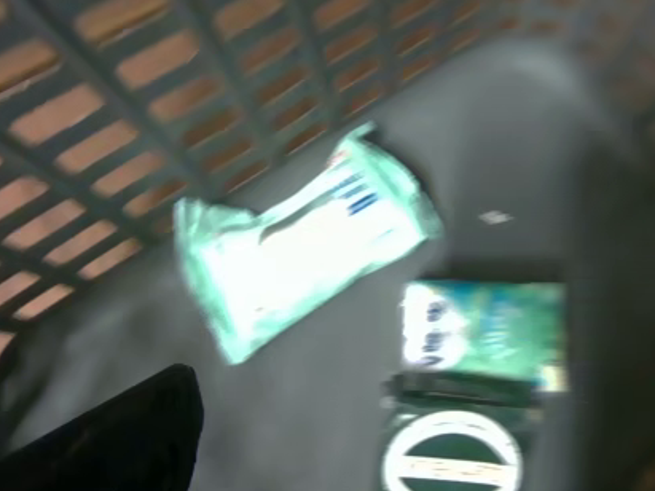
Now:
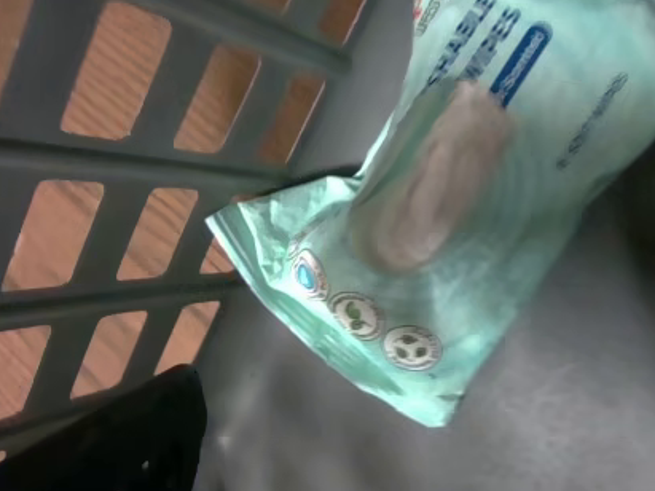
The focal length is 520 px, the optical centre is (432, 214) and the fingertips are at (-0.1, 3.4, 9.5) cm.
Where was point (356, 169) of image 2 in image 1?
[259, 213]
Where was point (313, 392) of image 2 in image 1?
[165, 324]
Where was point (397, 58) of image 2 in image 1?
[304, 170]
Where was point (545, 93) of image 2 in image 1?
[366, 219]
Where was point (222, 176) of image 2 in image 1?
[200, 185]
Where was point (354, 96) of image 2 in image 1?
[275, 178]
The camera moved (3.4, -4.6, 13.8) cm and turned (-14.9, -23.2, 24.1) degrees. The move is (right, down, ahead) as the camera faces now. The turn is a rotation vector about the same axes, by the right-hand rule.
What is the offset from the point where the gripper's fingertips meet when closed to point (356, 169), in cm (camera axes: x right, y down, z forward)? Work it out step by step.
Match in image 1: (259, 213)
Lens distortion: small
With the camera's turn undone = (259, 213) rotated by (14.9, 23.2, -24.1) degrees = (455, 107)
Disparity in x = 455 - 356 = 99 px
Pixels from centre = 455 - 432 = 23 px
Depth = (focal length * move right - pixels from centre * move ahead) / disparity = (520 * 3.4 - 23 * 13.8) / 99 = (1768 - 317.4) / 99 = 1450.6 / 99 = 14.7 cm
Right of the camera = (x - centre x) * depth / focal length = (356 - 432) * 14.7 / 520 = -2.1 cm
Down from the camera = (y - centre y) * depth / focal length = (169 - 214) * 14.7 / 520 = -1.3 cm
Offset = (right, down, depth) - fingertips = (-2.1, -1.3, 14.7) - (-0.1, 3.4, 9.5) = (-2.0, -4.7, 5.2) cm
Is that point where the fingertips would close? no
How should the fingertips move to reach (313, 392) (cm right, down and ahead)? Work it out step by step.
Match in image 1: (165, 324)
Lens distortion: small
With the camera's turn undone = (165, 324) rotated by (14.9, 23.2, -24.1) degrees = (427, 231)
Disparity in y = 231 - 392 = -161 px
Pixels from centre = 231 - 214 = 17 px
Depth = (focal length * move down - pixels from centre * move ahead) / disparity = (520 * (-4.6) - 17 * 13.8) / (-161) = (-2392 - 234.6) / (-161) = -2626.6 / (-161) = 16.3 cm
Right of the camera = (x - centre x) * depth / focal length = (313 - 432) * 16.3 / 520 = -3.7 cm
Down from the camera = (y - centre y) * depth / focal length = (392 - 214) * 16.3 / 520 = 5.6 cm
Offset = (right, down, depth) - fingertips = (-3.7, 5.6, 16.3) - (-0.1, 3.4, 9.5) = (-3.6, 2.2, 6.8) cm
Is that point where the fingertips would close? no
